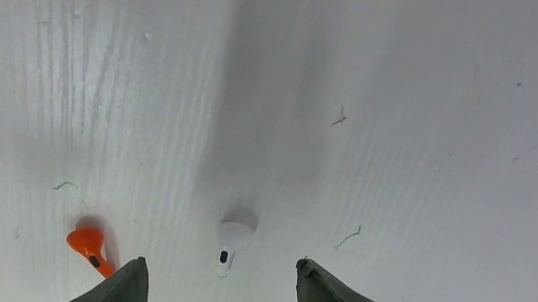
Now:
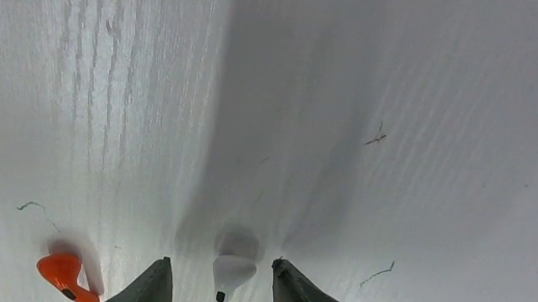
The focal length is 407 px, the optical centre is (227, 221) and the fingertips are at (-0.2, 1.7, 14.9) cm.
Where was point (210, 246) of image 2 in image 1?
[213, 216]
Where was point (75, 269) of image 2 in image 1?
[99, 241]
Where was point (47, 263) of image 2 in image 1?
[75, 236]
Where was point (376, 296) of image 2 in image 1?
[348, 258]
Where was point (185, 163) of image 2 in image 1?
[195, 144]
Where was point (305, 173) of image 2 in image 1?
[288, 150]
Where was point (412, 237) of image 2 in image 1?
[373, 202]
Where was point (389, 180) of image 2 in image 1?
[351, 153]
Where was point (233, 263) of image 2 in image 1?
[233, 229]
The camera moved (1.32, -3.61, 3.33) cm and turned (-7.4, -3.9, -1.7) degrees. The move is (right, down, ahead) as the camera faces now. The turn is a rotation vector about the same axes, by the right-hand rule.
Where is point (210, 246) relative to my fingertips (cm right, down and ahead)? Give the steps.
Same point in image 1: (213, 216)
Lens distortion: small
Without the rotation = (213, 216) rotated by (7.4, 3.9, 1.7) degrees = (242, 163)
Parallax in y = 163 − 246 = -83 px
Pixels from centre = 163 − 221 = -58 px
Depth = (focal length × move down − pixels from centre × move ahead) / parallax = (407 × (-3.61) − (-58) × 3.33) / (-83) = (-1469.27 − (-193.14)) / (-83) = -1276.13 / (-83) = 15.4 cm
Right of the camera = (x − centre x) × depth / focal length = (210 − 227) × 15.4 / 407 = -0.6 cm
Down from the camera = (y − centre y) × depth / focal length = (246 − 221) × 15.4 / 407 = 0.9 cm
Offset = (right, down, depth) − fingertips = (-0.6, 0.9, 15.4) − (-0.2, 1.7, 14.9) = (-0.4, -0.8, 0.5) cm
Would closing now pinch that exact spot? maybe
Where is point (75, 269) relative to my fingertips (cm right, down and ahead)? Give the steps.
Same point in image 1: (99, 241)
Lens distortion: small
Without the rotation = (99, 241) rotated by (7.4, 3.9, 1.7) degrees = (129, 185)
Parallax in y = 185 − 269 = -84 px
Pixels from centre = 185 − 221 = -36 px
Depth = (focal length × move down − pixels from centre × move ahead) / parallax = (407 × (-3.61) − (-36) × 3.33) / (-84) = (-1469.27 − (-119.88)) / (-84) = -1349.39 / (-84) = 16.1 cm
Right of the camera = (x − centre x) × depth / focal length = (75 − 227) × 16.1 / 407 = -6.0 cm
Down from the camera = (y − centre y) × depth / focal length = (269 − 221) × 16.1 / 407 = 1.9 cm
Offset = (right, down, depth) − fingertips = (-6.0, 1.9, 16.1) − (-0.2, 1.7, 14.9) = (-5.8, 0.2, 1.2) cm
Would closing now pinch that exact spot? no
